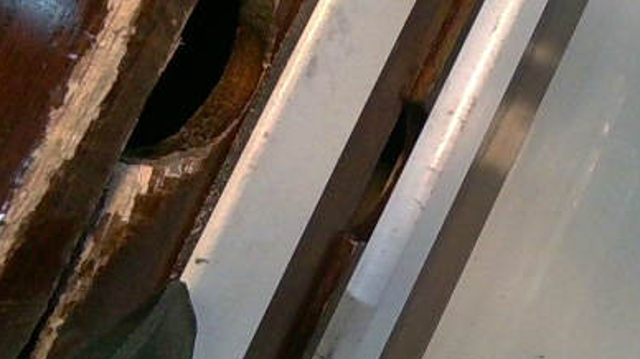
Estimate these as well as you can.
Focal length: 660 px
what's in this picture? it's a close-up of worn dark brown wood with a rounded hole in it, next to some pale metal-looking strips and a smooth greyish panel.
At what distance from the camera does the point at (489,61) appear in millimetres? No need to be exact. It's about 117mm away.
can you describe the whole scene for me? the view is a tilted close-up, with chipped, dark brown wood on the left that has a dark rounded opening cut into it. pale strips run diagonally through the middle with a narrow gap showing more brown and another dark opening, and a smooth light grey surface fills the right side. a dark grey tip pokes in at the bottom left, probably part of the gripper.
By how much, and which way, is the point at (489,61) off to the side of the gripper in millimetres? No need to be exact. 9mm right or so.
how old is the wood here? i can't tell its age from a photo.
